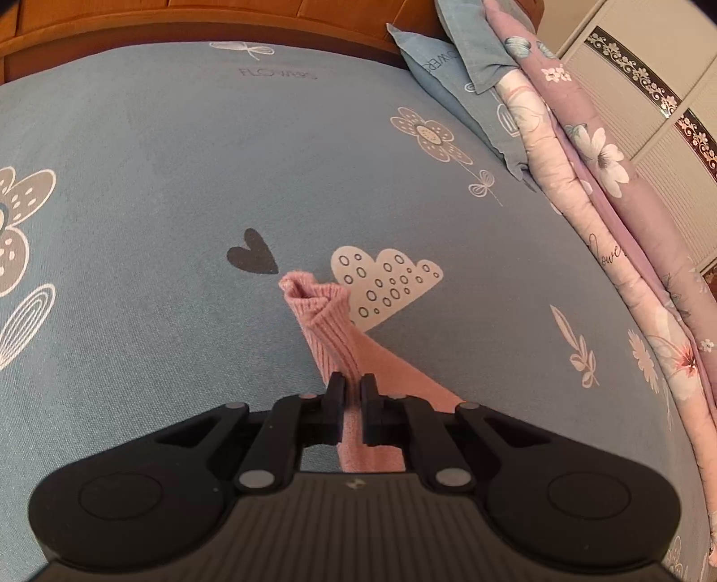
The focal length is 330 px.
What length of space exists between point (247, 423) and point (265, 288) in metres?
0.137

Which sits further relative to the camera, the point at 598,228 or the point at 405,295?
the point at 598,228

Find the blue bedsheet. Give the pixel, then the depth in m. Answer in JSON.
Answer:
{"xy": [179, 178], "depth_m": 0.232}

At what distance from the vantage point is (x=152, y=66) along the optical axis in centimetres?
30.4

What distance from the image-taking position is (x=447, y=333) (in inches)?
10.46

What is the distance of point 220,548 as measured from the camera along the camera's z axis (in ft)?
0.129

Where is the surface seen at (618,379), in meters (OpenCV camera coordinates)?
(0.387, 0.114, 0.370)

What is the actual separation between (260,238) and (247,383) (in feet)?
0.358

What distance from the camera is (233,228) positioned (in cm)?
23.0

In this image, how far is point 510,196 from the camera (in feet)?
1.655

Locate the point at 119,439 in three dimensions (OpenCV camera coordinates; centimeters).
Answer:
(-12.1, 7.1, 13.0)

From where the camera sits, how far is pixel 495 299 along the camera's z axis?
32.0cm

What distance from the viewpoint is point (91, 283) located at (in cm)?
16.2

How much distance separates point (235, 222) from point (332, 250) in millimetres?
78

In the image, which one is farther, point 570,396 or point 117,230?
point 570,396

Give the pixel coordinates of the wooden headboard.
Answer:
[179, 17]

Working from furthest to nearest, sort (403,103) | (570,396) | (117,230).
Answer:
(403,103), (570,396), (117,230)

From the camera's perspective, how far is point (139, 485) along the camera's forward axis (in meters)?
0.051

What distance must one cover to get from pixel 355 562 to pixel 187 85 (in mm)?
454
